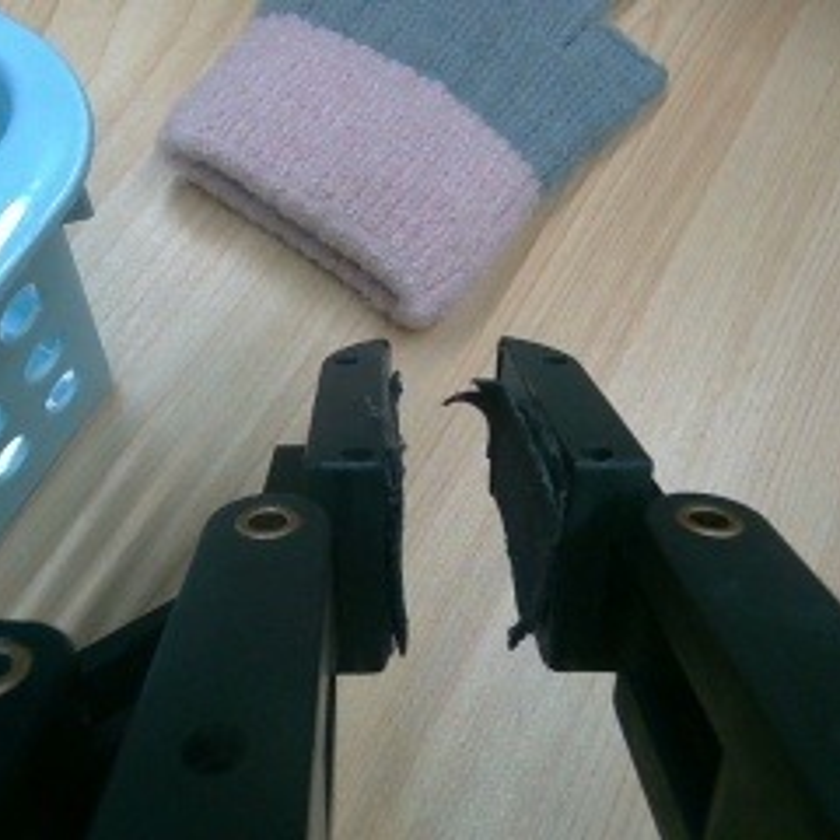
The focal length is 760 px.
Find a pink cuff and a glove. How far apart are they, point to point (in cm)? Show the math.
Pink cuff: pixel (316, 134), depth ≈ 17.2 cm
Glove: pixel (383, 127), depth ≈ 17.5 cm
Offset in the image plane ≈ 1.5 cm
Depth offset = 17.5 - 17.2 = 0.3 cm
Total distance = √(offset in the image plane² + depth offset²) = √(1.5² + 0.3²) = 1.5 cm
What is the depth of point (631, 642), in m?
0.08
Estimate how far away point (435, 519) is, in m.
0.16
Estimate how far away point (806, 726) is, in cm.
5.2
